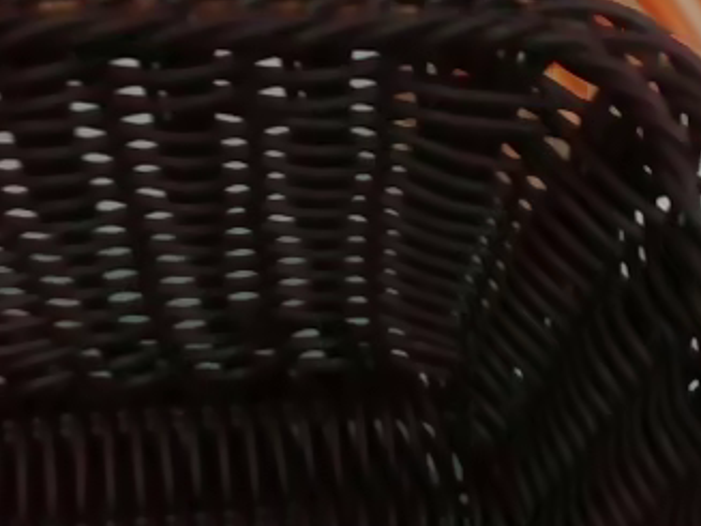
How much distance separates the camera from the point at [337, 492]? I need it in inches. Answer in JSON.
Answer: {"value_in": 11.3}
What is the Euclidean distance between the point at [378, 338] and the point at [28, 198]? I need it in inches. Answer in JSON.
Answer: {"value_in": 3.3}
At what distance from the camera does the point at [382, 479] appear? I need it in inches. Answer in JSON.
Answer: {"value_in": 11.4}
